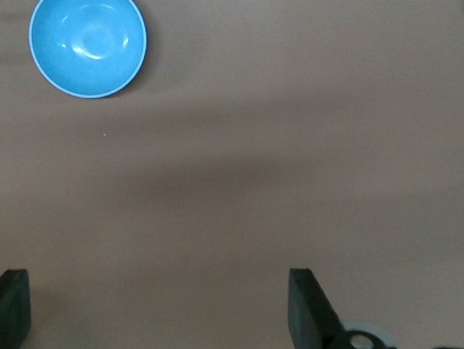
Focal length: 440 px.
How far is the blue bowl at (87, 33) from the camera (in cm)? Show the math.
Physical size ≈ 13.1 cm
Edges: (30, 38), (145, 38)
Apparent size = 145 - 30 = 115 px
Depth = focal length · physical size / apparent size = 440 · 13.1 / 115 = 50.1 cm
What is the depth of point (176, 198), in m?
0.583
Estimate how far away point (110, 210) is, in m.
0.590
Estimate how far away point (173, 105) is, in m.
0.559
